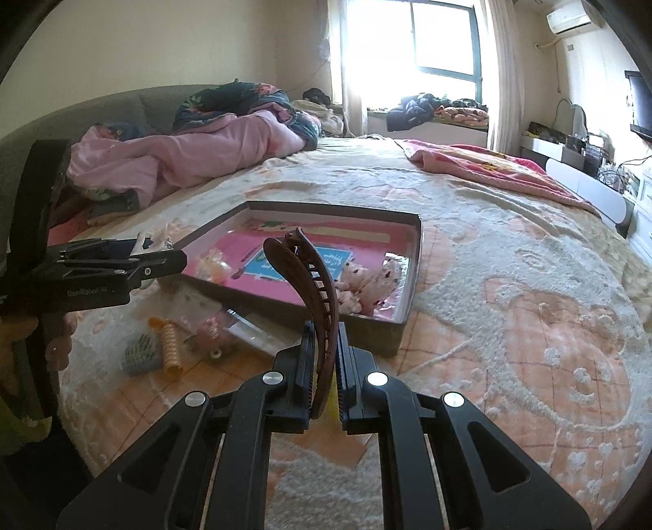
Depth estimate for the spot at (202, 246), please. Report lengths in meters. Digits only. 0.346
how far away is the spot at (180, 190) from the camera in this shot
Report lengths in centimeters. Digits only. 71.2
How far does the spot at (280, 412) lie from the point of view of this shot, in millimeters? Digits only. 65
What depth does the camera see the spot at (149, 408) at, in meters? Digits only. 0.139
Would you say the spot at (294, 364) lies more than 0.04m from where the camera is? Yes.
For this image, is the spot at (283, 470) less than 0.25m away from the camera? Yes.
